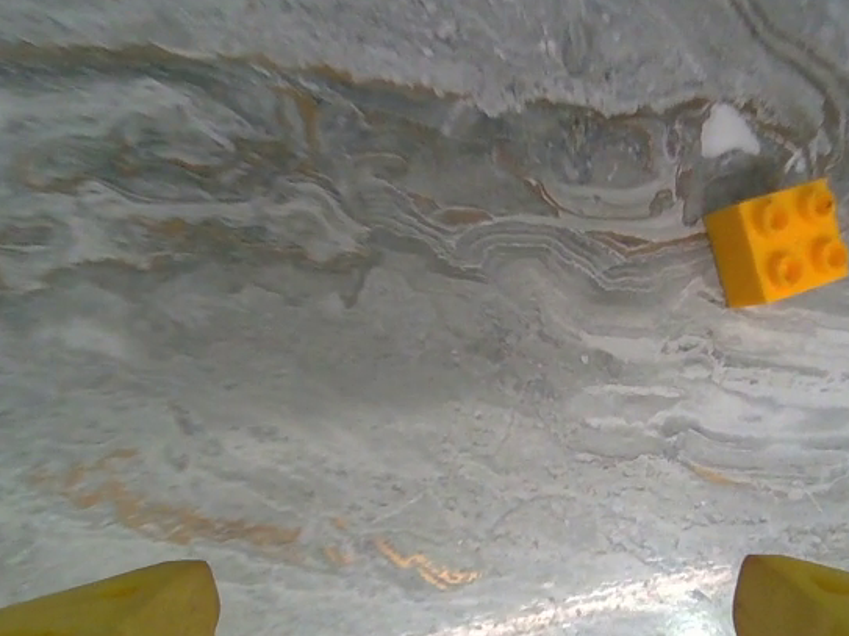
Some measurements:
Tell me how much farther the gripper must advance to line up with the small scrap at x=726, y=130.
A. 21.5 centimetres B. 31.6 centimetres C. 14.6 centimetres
C
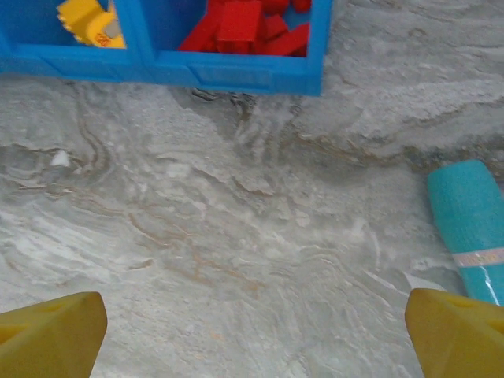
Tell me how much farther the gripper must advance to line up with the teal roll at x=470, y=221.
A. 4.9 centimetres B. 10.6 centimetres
B
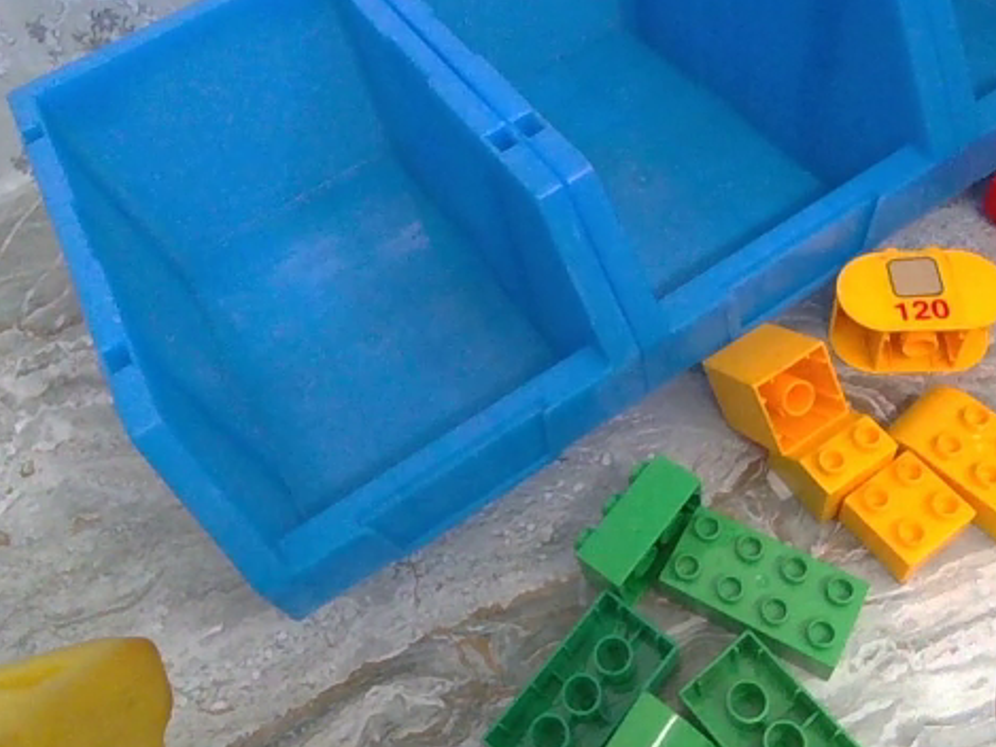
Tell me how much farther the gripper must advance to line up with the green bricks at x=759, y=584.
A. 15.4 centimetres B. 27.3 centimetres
A
